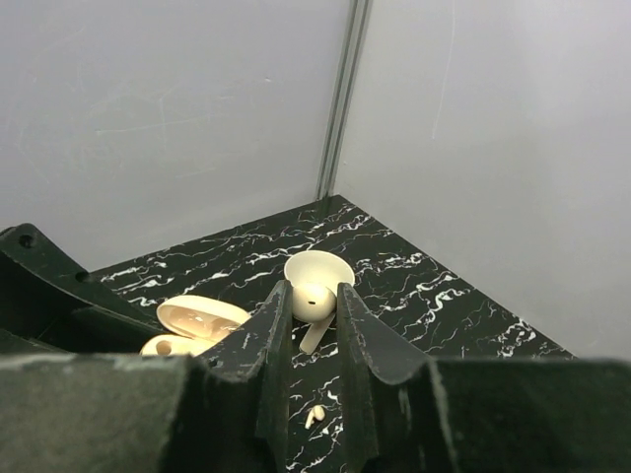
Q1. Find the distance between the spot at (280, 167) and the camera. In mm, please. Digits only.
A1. 845

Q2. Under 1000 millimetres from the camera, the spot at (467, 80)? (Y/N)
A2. Y.

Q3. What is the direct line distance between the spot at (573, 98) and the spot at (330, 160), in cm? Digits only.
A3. 50.5

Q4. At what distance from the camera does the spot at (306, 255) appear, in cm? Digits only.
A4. 65.9

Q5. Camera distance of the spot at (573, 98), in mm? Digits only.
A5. 543

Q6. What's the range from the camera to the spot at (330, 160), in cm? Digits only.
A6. 92.2

